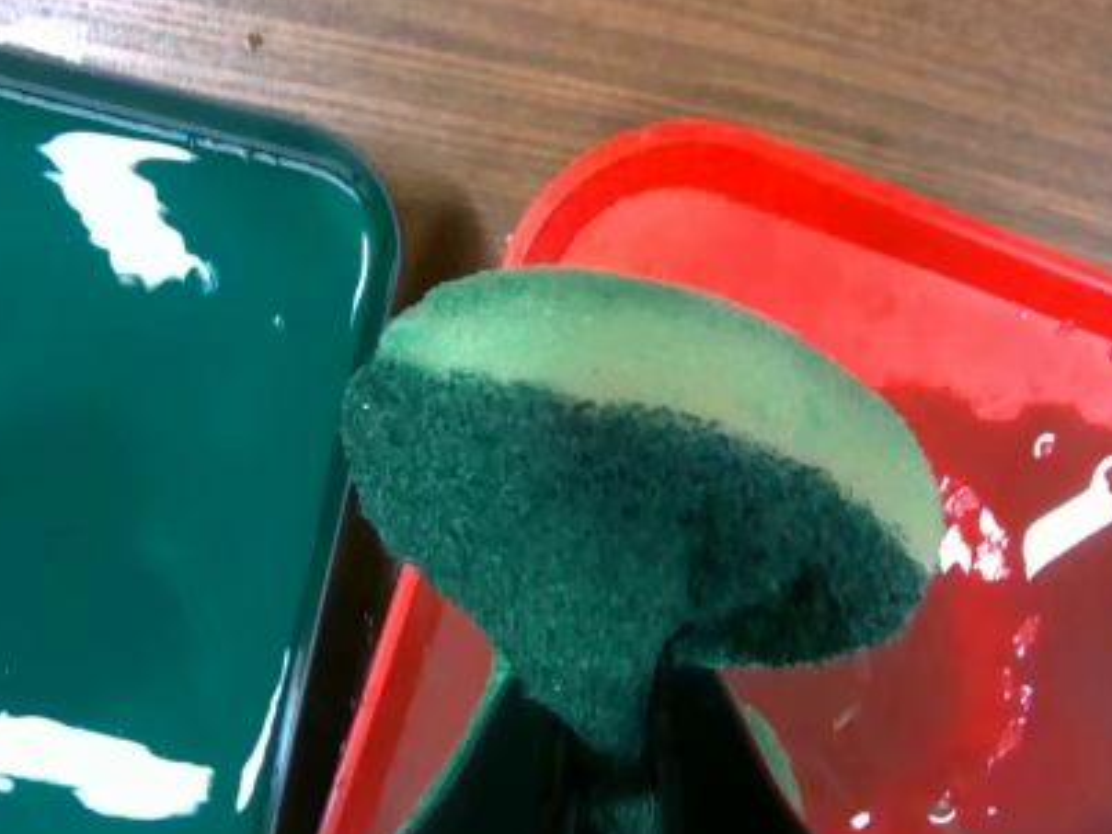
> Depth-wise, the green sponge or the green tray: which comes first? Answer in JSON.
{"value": "green sponge"}
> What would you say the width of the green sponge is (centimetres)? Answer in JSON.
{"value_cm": 4.7}
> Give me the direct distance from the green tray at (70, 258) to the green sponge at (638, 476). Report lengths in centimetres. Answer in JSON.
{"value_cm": 18.8}
